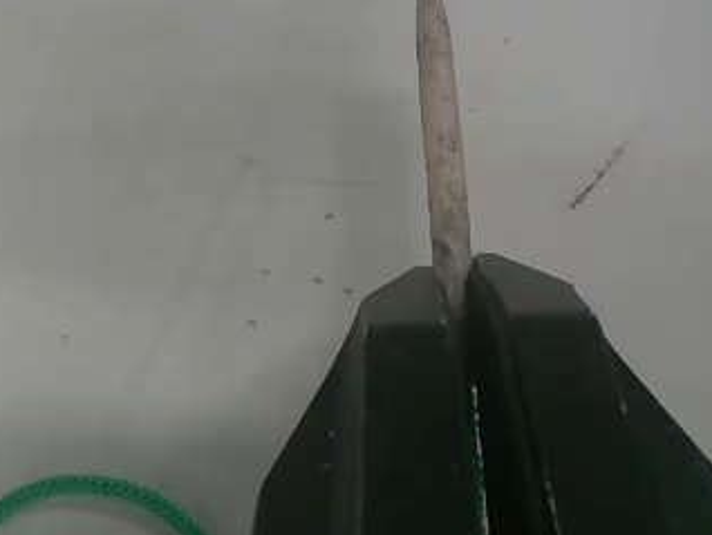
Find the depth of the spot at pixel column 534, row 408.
6.8 centimeters

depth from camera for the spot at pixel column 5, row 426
12.2 centimeters

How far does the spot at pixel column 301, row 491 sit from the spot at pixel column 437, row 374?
1.4 centimeters

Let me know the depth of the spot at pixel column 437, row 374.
7.2 centimeters

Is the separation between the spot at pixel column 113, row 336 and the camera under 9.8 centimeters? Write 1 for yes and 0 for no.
0

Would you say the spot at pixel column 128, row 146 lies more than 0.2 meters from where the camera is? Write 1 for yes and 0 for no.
0

